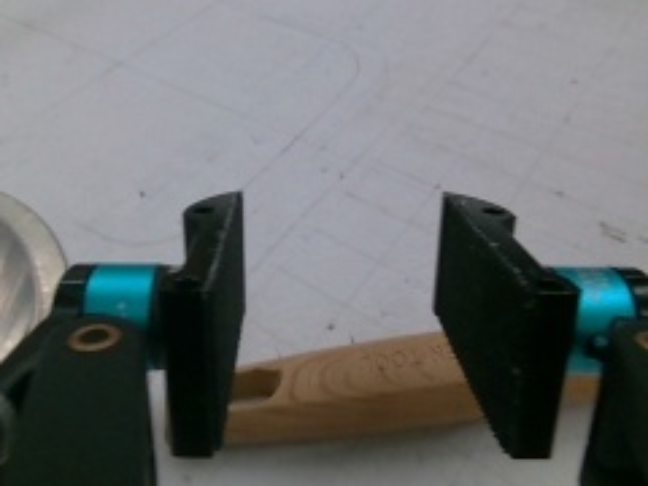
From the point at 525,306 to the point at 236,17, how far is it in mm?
255

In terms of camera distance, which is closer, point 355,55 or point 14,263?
point 14,263

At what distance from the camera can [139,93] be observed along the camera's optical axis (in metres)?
0.249

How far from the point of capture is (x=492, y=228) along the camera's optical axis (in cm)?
9.4

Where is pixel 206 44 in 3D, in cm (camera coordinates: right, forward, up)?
(-5.7, 27.4, 9.5)

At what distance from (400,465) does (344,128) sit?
0.429 feet

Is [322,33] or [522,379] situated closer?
[522,379]

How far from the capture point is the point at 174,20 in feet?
0.952

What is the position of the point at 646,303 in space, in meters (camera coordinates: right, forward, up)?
(0.043, 0.082, -0.008)

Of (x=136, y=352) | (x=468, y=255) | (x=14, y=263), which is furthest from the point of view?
(x=14, y=263)

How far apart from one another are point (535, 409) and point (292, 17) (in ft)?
0.826

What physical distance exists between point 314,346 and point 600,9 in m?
0.233

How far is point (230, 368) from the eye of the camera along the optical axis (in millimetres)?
88

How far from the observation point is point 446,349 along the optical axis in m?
0.146

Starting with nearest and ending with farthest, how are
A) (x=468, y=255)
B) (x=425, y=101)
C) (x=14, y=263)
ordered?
(x=468, y=255) < (x=14, y=263) < (x=425, y=101)

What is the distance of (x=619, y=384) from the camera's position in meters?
0.070

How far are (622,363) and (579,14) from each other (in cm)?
26.4

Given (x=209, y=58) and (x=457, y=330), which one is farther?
(x=209, y=58)

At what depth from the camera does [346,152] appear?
8.71 inches

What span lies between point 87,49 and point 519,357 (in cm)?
26.2

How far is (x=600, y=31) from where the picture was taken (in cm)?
27.5

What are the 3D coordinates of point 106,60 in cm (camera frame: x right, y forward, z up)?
(-10.3, 26.7, 8.6)

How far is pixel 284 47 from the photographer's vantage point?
0.270 metres
